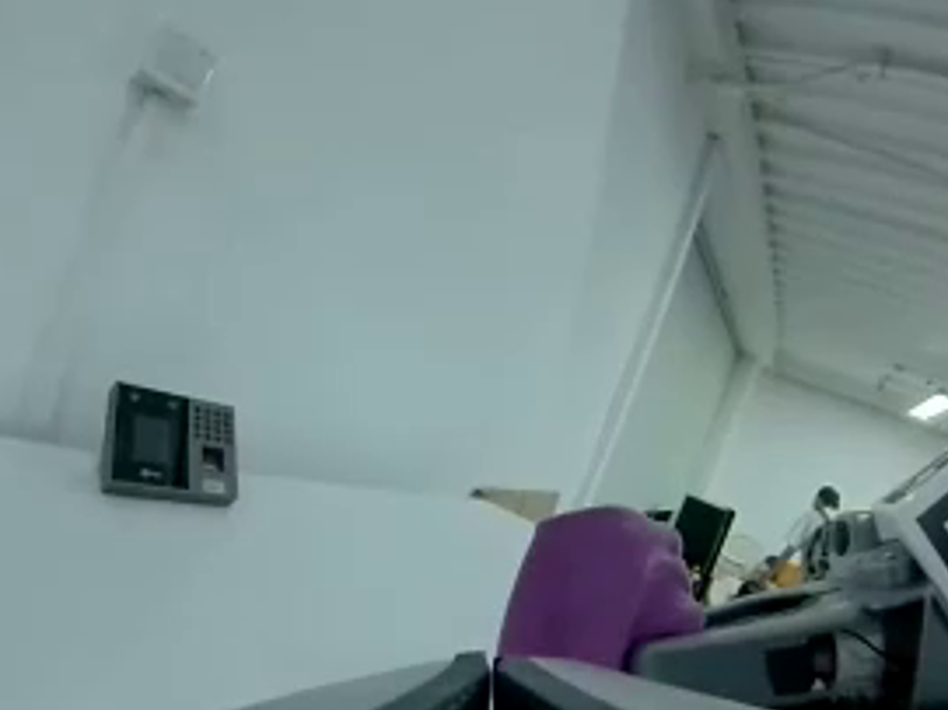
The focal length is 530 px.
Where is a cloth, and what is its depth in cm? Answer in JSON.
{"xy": [592, 582], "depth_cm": 23.2}
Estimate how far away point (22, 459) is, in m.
0.485
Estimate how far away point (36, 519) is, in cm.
39.9
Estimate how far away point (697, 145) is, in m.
2.123
